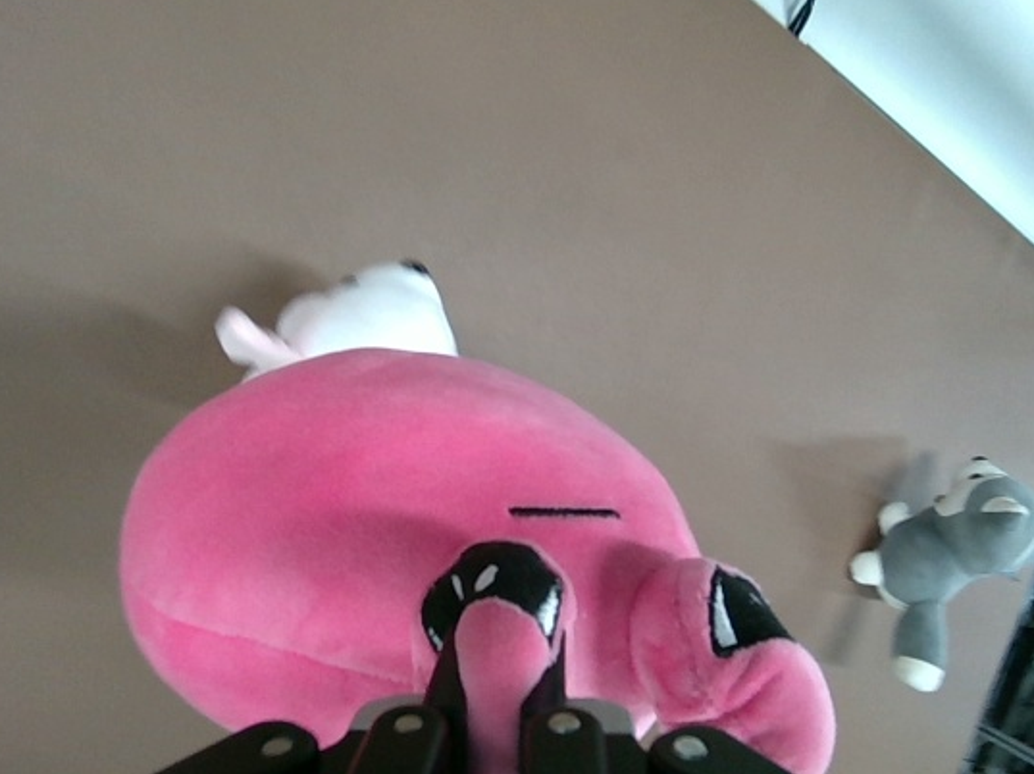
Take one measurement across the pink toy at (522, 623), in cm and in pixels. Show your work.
Actual size ≈ 17.8 cm
Edge pixels: (158, 446), (823, 769)
Apparent size = √((823 − 158)² + (769 − 446)²) = 739 px
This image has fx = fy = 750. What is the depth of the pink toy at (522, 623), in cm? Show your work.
Distance = focal length × actual size ÷ apparent size = 750 × 17.8 ÷ 739 = 18.1 cm
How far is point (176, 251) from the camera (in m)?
0.487
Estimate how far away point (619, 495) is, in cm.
19.9
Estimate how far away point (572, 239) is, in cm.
62.7
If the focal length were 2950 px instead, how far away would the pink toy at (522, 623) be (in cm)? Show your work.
Distance = focal length × actual size ÷ apparent size = 2950 × 17.8 ÷ 739 = 71.1 cm
